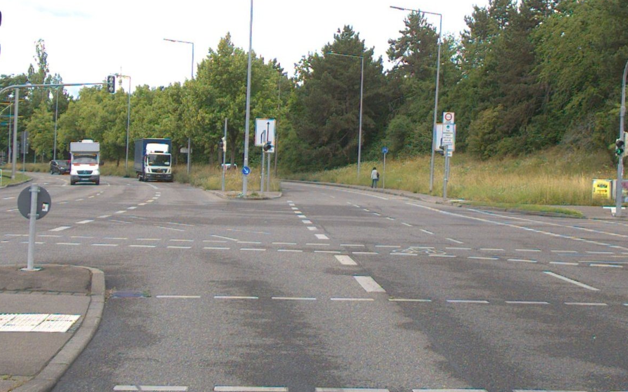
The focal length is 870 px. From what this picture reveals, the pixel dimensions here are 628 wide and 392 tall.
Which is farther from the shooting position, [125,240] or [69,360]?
[125,240]

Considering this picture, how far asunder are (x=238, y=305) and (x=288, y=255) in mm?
5645

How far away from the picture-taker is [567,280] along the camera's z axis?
12408 mm

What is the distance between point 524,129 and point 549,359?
65315 millimetres

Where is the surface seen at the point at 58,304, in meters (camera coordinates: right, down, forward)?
(-2.71, 1.09, 9.18)

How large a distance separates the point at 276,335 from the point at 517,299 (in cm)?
378

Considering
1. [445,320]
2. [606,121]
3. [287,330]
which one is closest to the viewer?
[287,330]

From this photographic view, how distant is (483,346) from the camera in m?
7.67

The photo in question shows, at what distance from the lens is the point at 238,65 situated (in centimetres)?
6135

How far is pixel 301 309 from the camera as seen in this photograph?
9376 millimetres

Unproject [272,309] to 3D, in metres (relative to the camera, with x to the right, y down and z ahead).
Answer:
(-0.45, 1.17, 9.40)

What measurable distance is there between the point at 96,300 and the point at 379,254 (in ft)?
23.4

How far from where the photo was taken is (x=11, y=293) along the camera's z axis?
9.82m

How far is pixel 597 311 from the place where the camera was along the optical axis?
9812mm

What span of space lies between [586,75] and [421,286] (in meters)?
61.6

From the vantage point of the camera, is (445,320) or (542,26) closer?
(445,320)

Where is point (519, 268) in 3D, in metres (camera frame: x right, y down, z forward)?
(3.25, 1.08, 13.94)

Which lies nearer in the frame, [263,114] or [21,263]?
[21,263]

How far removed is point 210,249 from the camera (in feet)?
52.6

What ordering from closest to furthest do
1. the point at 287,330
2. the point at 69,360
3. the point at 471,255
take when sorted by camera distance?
the point at 69,360 → the point at 287,330 → the point at 471,255

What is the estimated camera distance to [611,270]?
45.1 ft

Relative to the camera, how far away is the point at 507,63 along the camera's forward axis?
70881 millimetres

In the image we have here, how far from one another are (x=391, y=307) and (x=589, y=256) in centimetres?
787
